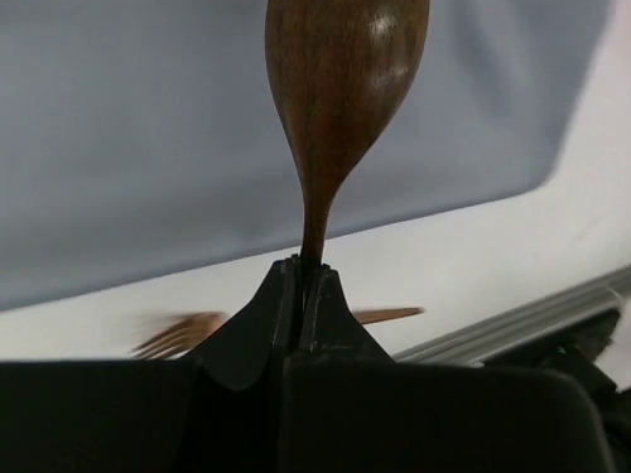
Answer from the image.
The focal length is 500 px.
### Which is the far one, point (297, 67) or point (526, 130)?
point (526, 130)

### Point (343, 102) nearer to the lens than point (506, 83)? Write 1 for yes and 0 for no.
1

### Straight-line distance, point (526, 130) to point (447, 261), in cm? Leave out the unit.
11

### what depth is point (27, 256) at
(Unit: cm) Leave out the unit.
22

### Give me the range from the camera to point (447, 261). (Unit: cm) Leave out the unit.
37

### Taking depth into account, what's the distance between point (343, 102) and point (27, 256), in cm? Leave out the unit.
18

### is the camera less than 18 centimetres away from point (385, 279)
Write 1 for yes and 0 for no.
0

